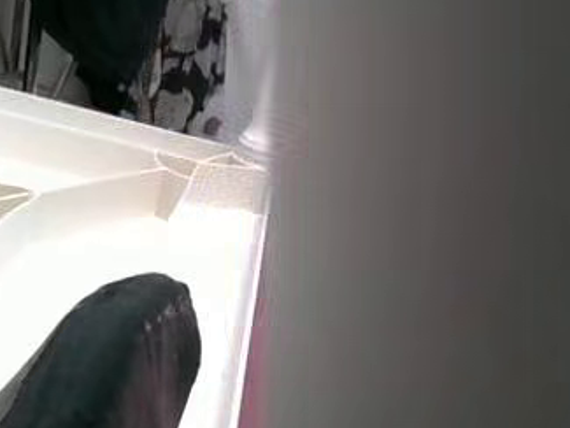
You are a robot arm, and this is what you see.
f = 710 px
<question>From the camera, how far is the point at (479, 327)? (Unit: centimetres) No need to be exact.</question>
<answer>I'd say 6 cm.</answer>
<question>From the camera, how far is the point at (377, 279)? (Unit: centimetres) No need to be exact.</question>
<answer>I'd say 6 cm.</answer>
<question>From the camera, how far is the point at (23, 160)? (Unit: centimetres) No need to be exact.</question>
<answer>I'd say 46 cm.</answer>
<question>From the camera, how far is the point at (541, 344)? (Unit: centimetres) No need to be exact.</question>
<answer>I'd say 6 cm.</answer>
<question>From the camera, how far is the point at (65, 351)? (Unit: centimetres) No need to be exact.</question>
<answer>I'd say 7 cm.</answer>
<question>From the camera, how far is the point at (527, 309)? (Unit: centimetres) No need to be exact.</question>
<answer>I'd say 6 cm.</answer>
